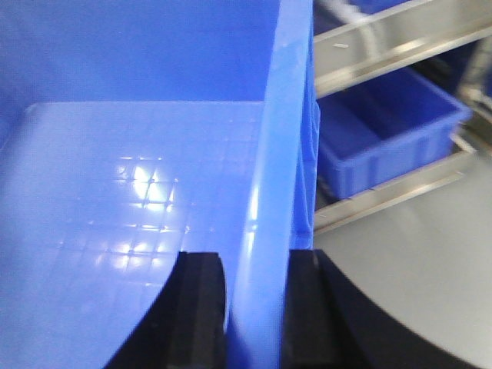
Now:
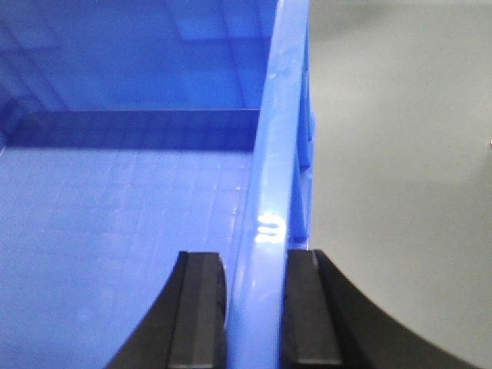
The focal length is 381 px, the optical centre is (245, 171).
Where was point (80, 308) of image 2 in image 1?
[84, 303]
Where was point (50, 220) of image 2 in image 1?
[54, 215]
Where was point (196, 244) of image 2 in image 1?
[200, 240]
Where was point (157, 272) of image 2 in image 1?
[161, 267]
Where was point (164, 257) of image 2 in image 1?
[167, 253]
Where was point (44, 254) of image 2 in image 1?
[48, 249]
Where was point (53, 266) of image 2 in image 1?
[58, 261]
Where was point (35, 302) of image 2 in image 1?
[40, 297]
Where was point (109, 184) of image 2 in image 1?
[113, 179]
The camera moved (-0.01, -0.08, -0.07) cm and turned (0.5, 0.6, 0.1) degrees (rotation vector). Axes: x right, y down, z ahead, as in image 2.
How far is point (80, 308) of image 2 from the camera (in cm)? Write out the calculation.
In image 1: (84, 303)
Lens distortion: small
With the camera's turn undone = (84, 303) rotated by (-0.5, -0.6, -0.1) degrees = (79, 308)
Disparity in x = 79 - 80 = -1 px, too small to triangulate
Estimated depth ≈ 29.2 cm
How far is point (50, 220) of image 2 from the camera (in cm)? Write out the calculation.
In image 1: (54, 215)
Lens distortion: small
With the camera's turn undone = (54, 215) rotated by (-0.5, -0.6, -0.1) degrees = (49, 219)
Disparity in x = 49 - 50 = -1 px, too small to triangulate
Estimated depth ≈ 34.0 cm
